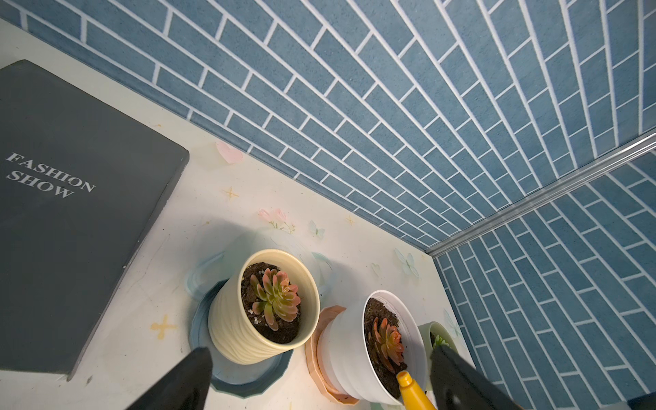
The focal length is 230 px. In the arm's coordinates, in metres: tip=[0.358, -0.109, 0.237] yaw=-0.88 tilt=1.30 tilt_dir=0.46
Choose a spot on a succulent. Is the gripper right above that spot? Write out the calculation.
Succulent: at (274, 297)
Spot straight below the gripper: (169, 402)
Offset right in the image ≈ 0.049 m
Offset up in the image ≈ 0.083 m
Image right, in the arm's axes = (cos(yaw), sin(yaw)) = (cos(-0.88), sin(-0.88)) = (0.637, -0.771)
Image up, in the arm's axes = (-sin(yaw), cos(yaw)) = (0.771, 0.637)
Move = offset right × image right + offset up × image up = 0.049 × (0.637, -0.771) + 0.083 × (0.771, 0.637) = (0.095, 0.015) m
New position = tip + move = (0.358, -0.109) + (0.095, 0.015) = (0.453, -0.094) m
Distance to move = √(0.095² + 0.015²) = 0.096 m
Lined up (within 0.02 m)? 0.096 ≥ 0.02, so no
